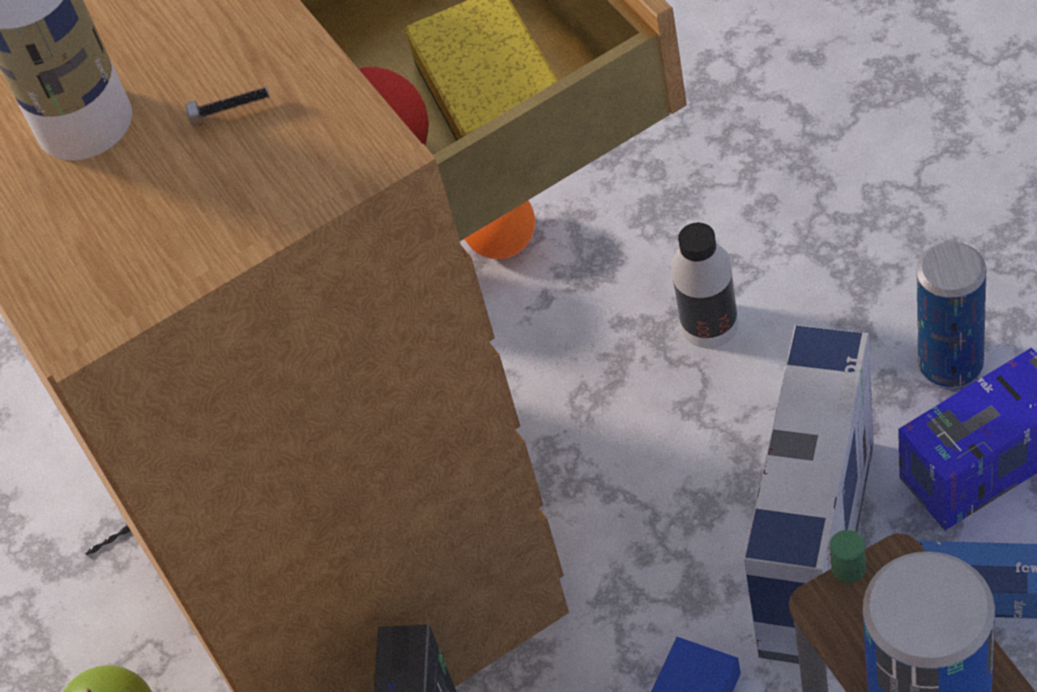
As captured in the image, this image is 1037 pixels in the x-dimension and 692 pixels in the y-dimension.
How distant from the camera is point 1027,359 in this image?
5.568ft

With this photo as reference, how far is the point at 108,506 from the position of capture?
1846mm

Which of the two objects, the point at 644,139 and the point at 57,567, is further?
the point at 644,139

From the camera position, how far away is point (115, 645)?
1.768m

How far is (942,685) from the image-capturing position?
4.094 ft

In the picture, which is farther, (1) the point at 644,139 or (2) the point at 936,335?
(1) the point at 644,139

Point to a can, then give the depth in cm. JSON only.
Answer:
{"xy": [951, 313], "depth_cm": 169.3}

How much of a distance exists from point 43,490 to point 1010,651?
0.811 metres

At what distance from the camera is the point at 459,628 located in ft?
5.386

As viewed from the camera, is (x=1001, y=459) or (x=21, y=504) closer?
(x=1001, y=459)

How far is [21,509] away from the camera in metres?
1.858

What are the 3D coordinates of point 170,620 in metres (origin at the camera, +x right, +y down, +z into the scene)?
(-0.281, 0.222, 1.773)

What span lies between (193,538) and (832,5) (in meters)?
0.932

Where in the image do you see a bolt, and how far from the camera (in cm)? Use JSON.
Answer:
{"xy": [223, 104], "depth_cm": 130.3}

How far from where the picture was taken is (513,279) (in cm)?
191.5

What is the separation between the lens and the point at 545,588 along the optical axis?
1.673 m

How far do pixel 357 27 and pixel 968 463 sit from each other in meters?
0.567

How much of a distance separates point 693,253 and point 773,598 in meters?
0.308

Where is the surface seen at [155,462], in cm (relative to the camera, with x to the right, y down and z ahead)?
(-21.7, 6.9, 131.0)
